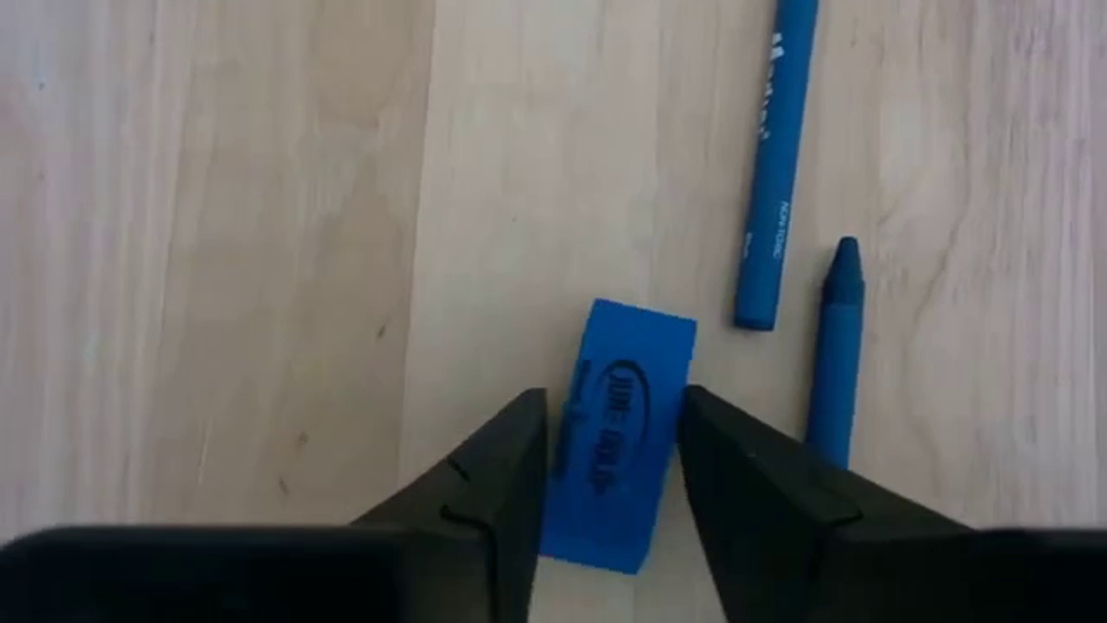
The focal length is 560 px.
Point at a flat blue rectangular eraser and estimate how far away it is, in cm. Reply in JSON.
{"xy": [618, 430], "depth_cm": 8.9}
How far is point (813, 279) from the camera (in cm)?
10.0
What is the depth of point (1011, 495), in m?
0.101
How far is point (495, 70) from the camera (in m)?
0.098
